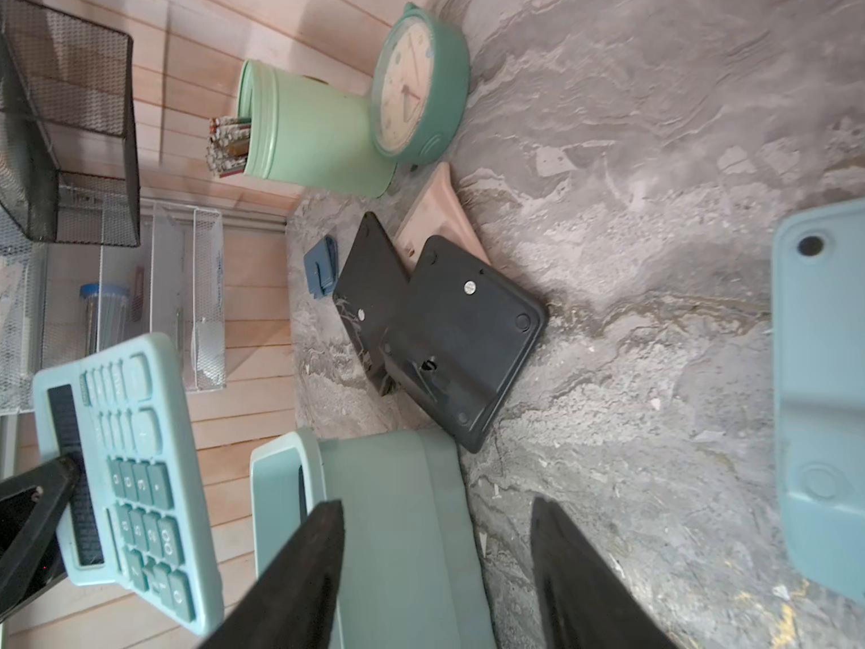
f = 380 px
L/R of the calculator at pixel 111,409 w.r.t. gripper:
Left.
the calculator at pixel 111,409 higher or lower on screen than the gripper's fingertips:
Higher.
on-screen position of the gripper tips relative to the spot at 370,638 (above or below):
Above.
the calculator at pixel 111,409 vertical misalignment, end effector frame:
Down: 0.036 metres.
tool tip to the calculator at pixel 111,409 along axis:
0.078 metres.
